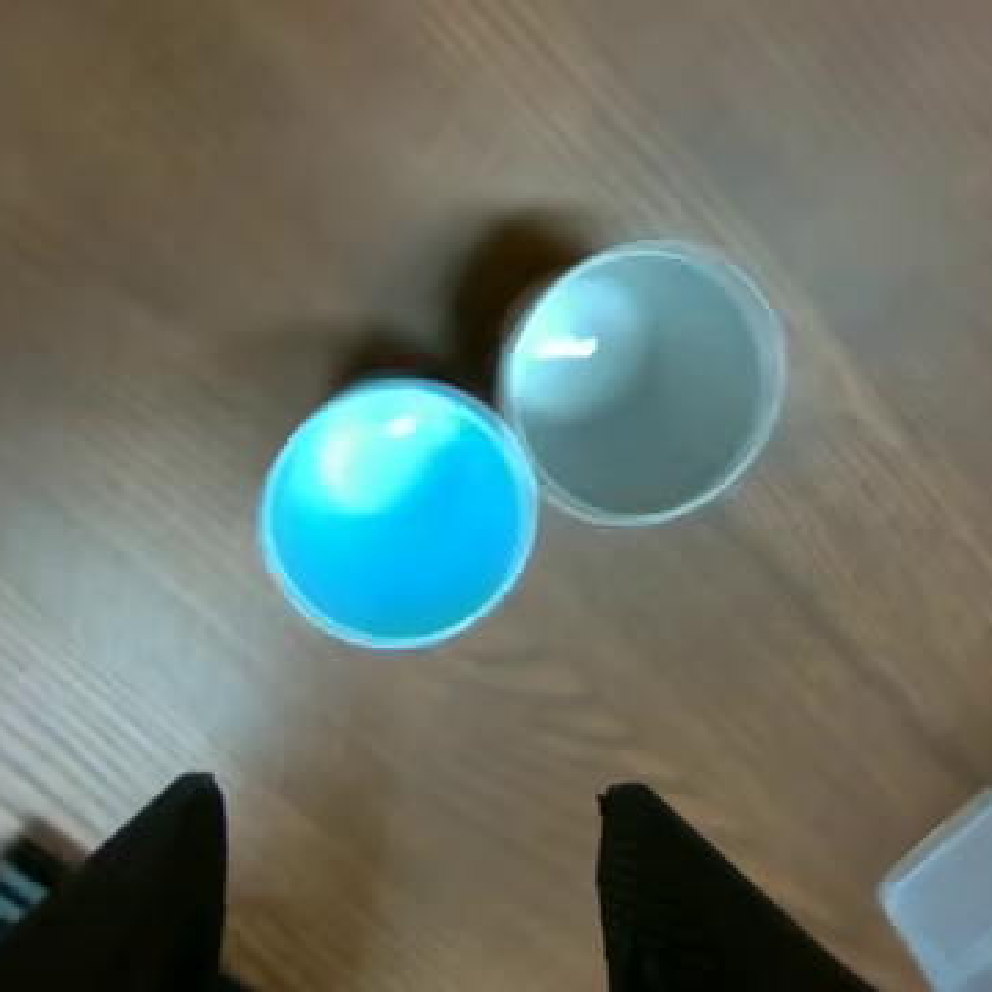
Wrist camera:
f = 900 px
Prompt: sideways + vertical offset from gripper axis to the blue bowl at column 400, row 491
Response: 0.5 centimetres to the left, 4.3 centimetres down

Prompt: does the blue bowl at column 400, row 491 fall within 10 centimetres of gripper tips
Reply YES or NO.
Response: NO

